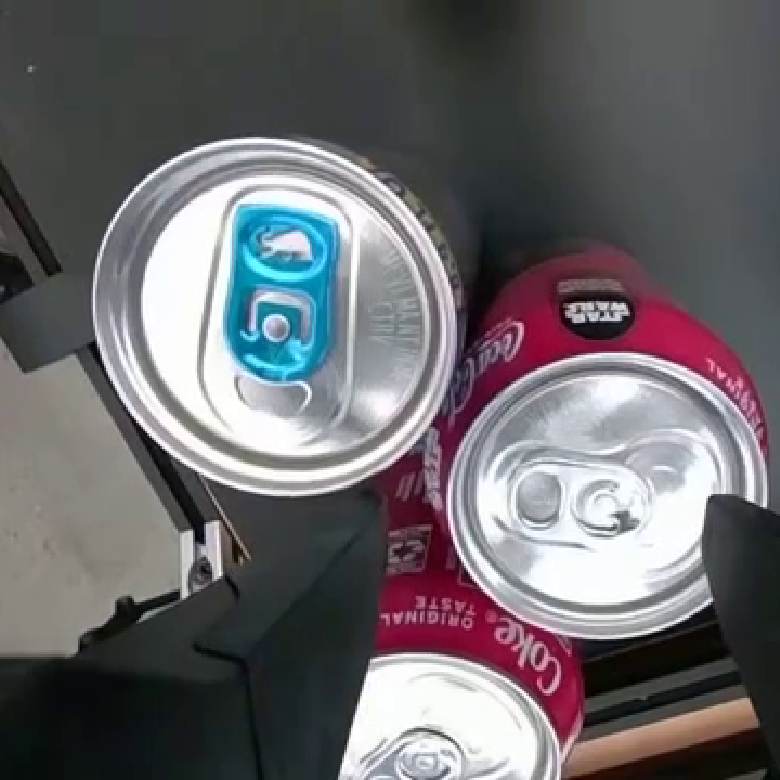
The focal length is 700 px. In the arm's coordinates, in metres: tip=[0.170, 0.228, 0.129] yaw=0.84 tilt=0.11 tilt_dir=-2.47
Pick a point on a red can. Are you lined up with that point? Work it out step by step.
Red can: pixel (607, 503)
Spot straight below the gripper: (549, 473)
Gap right in the image ~ 0.010 m
Gap up in the image ~ -0.007 m
Image right, in the arm's axes = (cos(yaw), sin(yaw)) = (cos(0.84), sin(0.84)) = (0.667, 0.745)
Image up, in the arm's axes = (-sin(yaw), cos(yaw)) = (-0.745, 0.667)
Move = gap right * image right + gap up * image up = 0.010 * (0.667, 0.745) + (-0.007) * (-0.745, 0.667) = (0.012, 0.003) m
Target = tip + move = (0.170, 0.228) + (0.012, 0.003) = (0.182, 0.231) m
Length of the move = sqrt(0.012**2 + 0.003**2) = 0.012 m
Lined up (within 0.02 m)? 0.012 < 0.02, so yes
